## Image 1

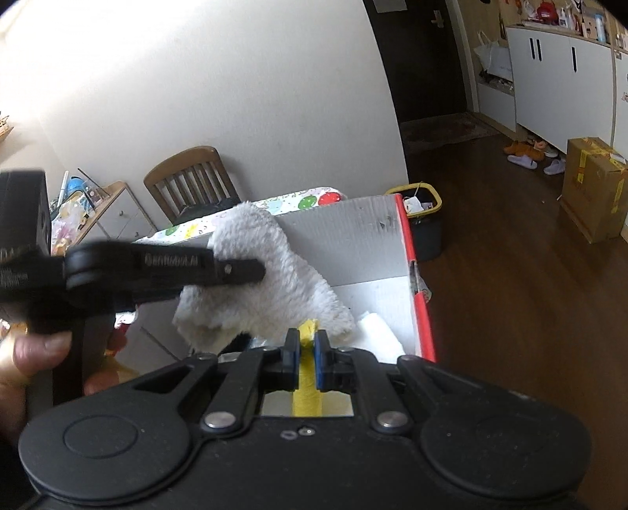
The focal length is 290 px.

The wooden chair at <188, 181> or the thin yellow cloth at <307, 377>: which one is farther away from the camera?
the wooden chair
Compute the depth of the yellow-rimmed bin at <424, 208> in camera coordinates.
about 115.2 centimeters
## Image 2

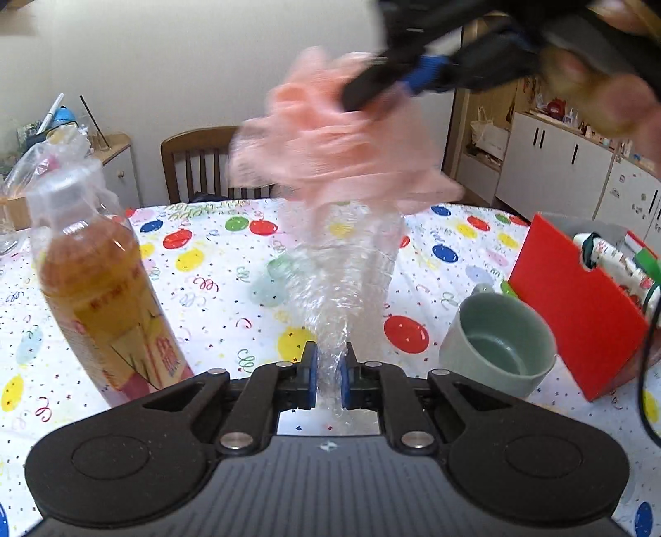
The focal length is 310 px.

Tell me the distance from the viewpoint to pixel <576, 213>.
about 153.2 centimeters
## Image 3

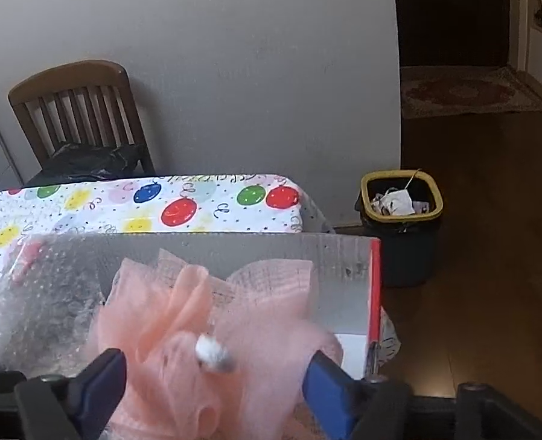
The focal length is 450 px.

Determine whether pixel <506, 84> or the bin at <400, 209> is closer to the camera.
the bin at <400, 209>
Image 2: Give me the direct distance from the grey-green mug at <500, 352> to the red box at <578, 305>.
about 11.2 centimeters
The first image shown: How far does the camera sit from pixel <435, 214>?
about 112.5 centimeters
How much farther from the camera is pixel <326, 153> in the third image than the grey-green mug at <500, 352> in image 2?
114.7 centimeters
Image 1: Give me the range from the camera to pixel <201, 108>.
about 100.4 centimeters
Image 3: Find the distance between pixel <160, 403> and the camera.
about 12.3 centimeters
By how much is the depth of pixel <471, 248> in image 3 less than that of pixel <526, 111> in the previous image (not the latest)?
41.3 centimeters
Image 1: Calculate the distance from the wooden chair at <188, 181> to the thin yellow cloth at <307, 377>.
about 129.0 centimeters
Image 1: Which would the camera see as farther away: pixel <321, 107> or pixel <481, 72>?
pixel <481, 72>
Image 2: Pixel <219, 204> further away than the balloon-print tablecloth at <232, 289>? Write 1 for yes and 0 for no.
1
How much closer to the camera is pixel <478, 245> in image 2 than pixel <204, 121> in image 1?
60.4 centimeters
